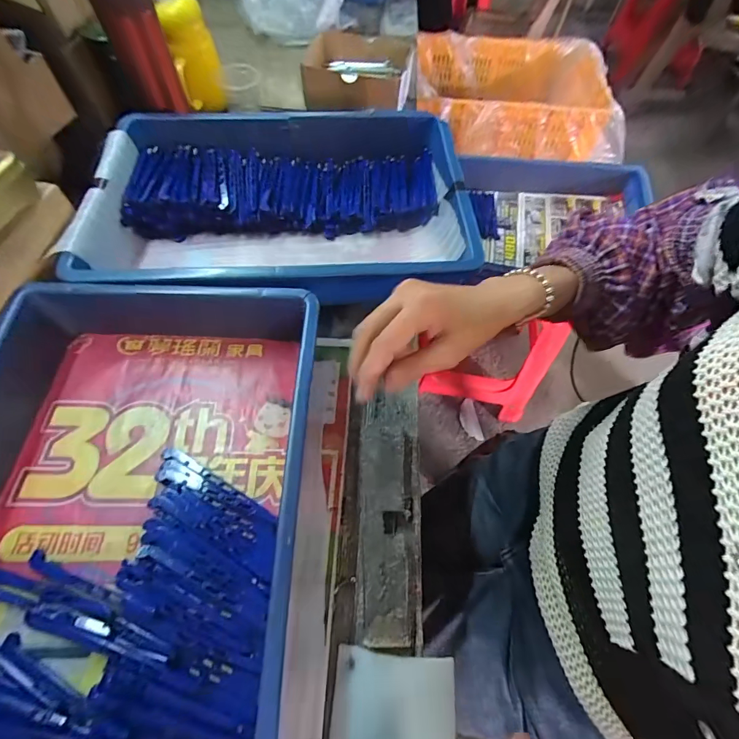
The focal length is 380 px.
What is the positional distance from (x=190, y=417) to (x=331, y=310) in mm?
188

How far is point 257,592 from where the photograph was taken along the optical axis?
30.7 cm

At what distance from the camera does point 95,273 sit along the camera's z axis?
371mm

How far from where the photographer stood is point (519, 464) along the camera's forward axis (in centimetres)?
46.5

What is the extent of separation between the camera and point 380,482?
13.77 inches

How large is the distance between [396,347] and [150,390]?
27.9 cm

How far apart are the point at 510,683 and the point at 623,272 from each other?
384 millimetres

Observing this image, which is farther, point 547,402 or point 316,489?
point 547,402

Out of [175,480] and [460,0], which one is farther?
[460,0]

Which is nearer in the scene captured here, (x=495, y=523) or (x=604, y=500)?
(x=604, y=500)

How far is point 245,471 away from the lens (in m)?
0.36

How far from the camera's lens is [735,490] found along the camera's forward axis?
7.77 inches

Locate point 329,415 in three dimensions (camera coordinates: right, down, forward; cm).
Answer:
(-4.1, 4.8, 39.8)

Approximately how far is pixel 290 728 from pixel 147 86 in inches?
29.66

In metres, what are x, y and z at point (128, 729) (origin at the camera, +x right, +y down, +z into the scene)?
(-0.167, 0.250, 0.266)

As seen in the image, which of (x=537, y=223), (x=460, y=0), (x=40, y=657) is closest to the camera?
(x=40, y=657)

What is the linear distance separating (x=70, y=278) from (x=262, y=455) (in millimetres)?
250

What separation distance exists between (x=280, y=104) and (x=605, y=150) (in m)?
0.80

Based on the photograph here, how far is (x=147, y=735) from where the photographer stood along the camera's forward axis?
266mm

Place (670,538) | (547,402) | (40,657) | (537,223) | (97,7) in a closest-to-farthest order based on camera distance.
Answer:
(670,538) < (40,657) < (97,7) < (537,223) < (547,402)

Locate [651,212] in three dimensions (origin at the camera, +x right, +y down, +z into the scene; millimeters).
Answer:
(252, -141, 343)

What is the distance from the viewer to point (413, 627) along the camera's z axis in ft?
1.02

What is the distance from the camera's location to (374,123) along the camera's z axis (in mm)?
510
